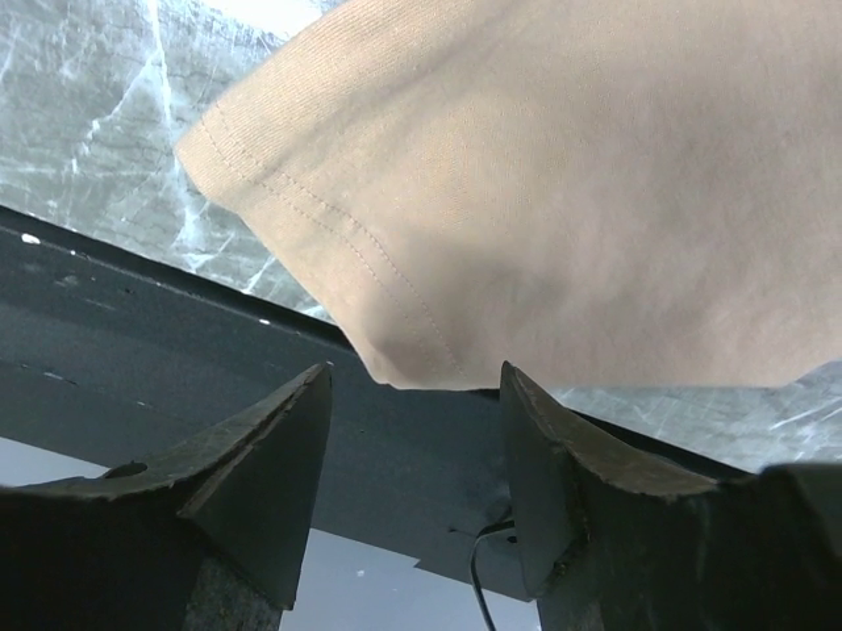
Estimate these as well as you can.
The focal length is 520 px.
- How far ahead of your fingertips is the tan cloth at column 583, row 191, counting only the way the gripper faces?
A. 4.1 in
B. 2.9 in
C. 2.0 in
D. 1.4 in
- D.
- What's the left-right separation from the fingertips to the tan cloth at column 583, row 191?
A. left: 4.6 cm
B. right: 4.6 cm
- B.
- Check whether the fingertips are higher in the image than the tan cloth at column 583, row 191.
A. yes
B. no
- B.
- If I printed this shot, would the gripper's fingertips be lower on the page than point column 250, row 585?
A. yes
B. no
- B.
